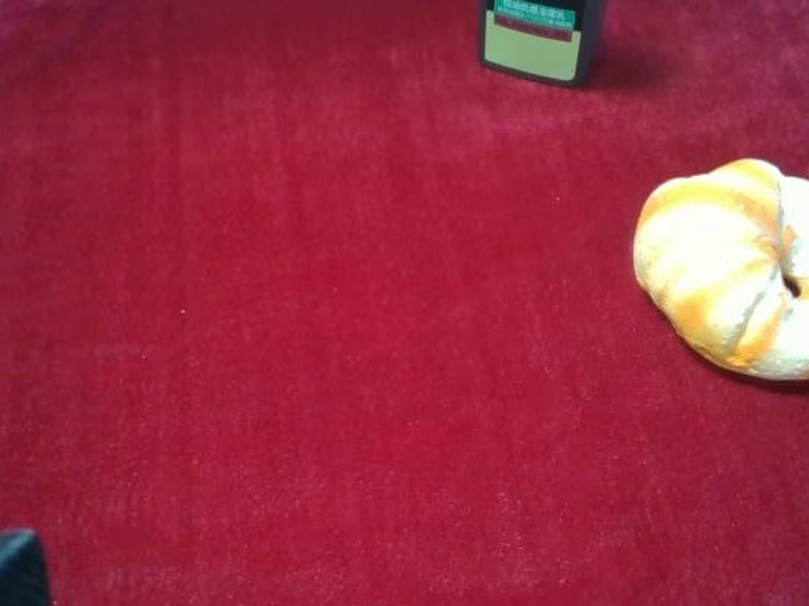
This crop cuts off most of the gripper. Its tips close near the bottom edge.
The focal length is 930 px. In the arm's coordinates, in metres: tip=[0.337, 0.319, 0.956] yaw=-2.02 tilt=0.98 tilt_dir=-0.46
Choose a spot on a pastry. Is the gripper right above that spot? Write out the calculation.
Pastry: at (755, 269)
Spot straight below the gripper: below the image
Gap right in the image ~ 0.151 m
Gap up in the image ~ 0.209 m
Image right, in the arm's axes = (cos(yaw), sin(yaw)) = (cos(-2.02), sin(-2.02)) = (-0.434, -0.901)
Image up, in the arm's axes = (-sin(yaw), cos(yaw)) = (0.901, -0.434)
Move = gap right * image right + gap up * image up = 0.151 * (-0.434, -0.901) + 0.209 * (0.901, -0.434) = (0.123, -0.227) m
Goal = tip + move = (0.337, 0.319) + (0.123, -0.227) = (0.460, 0.092) m
Length of the move = sqrt(0.123**2 + (-0.227)**2) = 0.258 m
Lined up (within 0.02 m)? 0.258 >= 0.02, so no
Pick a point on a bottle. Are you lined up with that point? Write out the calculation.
Bottle: at (537, 31)
Spot straight below the gripper: below the image
Gap right in the image ~ 0.073 m
Gap up in the image ~ 0.376 m
Image right, in the arm's axes = (cos(yaw), sin(yaw)) = (cos(-2.02), sin(-2.02)) = (-0.434, -0.901)
Image up, in the arm's axes = (-sin(yaw), cos(yaw)) = (0.901, -0.434)
Move = gap right * image right + gap up * image up = 0.073 * (-0.434, -0.901) + 0.376 * (0.901, -0.434) = (0.307, -0.229) m
Goal = tip + move = (0.337, 0.319) + (0.307, -0.229) = (0.644, 0.090) m
Length of the move = sqrt(0.307**2 + (-0.229)**2) = 0.383 m
Lined up (within 0.02 m)? 0.383 >= 0.02, so no
